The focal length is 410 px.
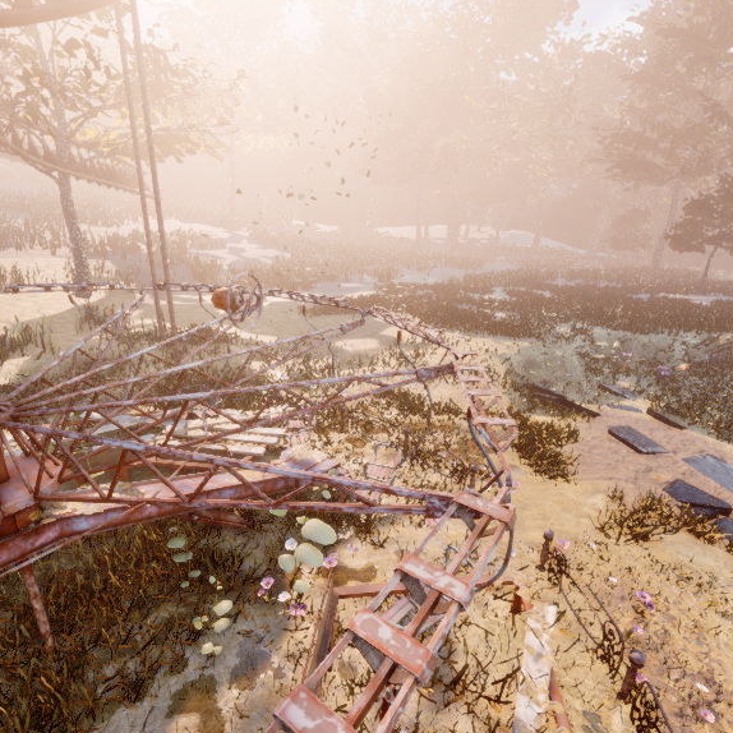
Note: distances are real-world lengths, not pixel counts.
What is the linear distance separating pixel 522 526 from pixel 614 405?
28.4ft

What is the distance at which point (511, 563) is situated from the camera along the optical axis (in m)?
6.86

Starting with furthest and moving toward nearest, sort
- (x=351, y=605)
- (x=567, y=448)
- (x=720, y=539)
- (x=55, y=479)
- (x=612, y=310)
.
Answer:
1. (x=612, y=310)
2. (x=567, y=448)
3. (x=720, y=539)
4. (x=351, y=605)
5. (x=55, y=479)

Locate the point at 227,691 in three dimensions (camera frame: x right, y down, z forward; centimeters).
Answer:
(-165, 386, 477)

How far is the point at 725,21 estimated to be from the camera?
3752cm

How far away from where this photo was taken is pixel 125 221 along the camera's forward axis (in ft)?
145

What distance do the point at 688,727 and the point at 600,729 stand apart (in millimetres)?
1046

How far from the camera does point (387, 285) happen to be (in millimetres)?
31707

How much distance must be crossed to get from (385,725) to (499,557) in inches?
267

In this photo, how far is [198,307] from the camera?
76.7ft

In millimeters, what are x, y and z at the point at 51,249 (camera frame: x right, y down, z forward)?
(-21723, -8042, 27791)

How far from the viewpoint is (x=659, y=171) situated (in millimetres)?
43282

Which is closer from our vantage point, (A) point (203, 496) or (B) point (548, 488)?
(A) point (203, 496)

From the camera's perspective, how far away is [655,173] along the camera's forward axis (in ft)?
147

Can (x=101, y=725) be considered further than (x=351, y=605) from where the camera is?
No

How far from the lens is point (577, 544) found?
7.34 meters

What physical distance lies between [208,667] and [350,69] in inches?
2509

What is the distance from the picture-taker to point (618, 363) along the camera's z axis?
62.4 ft

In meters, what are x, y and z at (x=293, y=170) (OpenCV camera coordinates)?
(-11.21, -29.72, 62.19)

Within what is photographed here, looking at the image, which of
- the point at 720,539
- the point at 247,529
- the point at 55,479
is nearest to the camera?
the point at 55,479

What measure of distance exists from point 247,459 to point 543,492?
6311mm

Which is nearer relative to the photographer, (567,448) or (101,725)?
(101,725)

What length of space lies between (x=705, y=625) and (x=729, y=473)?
6324 mm
